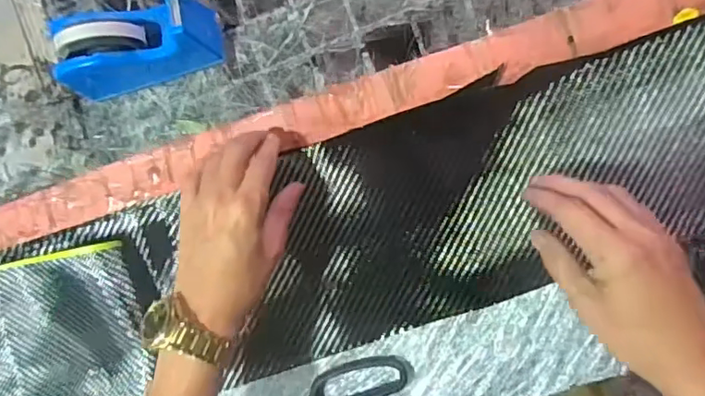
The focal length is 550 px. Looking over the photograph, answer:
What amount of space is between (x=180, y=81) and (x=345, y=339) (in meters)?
0.321

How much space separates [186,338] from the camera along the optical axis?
0.361 metres

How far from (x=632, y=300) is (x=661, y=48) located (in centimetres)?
22.2

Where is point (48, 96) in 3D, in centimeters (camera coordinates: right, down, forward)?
(-34.3, -11.5, 60.4)

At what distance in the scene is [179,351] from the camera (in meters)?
0.359

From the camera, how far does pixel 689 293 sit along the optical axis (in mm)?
349

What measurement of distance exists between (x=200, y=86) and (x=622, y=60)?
40.0 cm

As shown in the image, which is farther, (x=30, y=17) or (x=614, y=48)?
(x=30, y=17)

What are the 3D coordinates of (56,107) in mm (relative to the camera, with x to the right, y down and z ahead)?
(-332, -102, 601)

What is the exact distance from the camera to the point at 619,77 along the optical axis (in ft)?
1.483

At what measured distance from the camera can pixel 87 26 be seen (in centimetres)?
49.3

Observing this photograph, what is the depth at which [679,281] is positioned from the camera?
34.6 centimetres

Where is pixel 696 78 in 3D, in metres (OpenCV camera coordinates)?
(0.270, -0.095, 0.451)

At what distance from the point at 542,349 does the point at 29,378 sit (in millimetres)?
443

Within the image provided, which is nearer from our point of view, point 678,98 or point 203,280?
point 203,280

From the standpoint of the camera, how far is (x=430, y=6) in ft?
1.763

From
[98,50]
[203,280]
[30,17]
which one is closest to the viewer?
[203,280]

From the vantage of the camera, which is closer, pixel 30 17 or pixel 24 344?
pixel 24 344

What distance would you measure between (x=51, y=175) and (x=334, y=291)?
14.17 inches

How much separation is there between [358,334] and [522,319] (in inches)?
5.44

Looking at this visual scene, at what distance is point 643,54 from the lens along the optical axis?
1.469 feet

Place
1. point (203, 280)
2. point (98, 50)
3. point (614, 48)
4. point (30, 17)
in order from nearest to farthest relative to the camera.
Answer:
point (203, 280), point (614, 48), point (98, 50), point (30, 17)

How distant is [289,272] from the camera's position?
1.593 ft
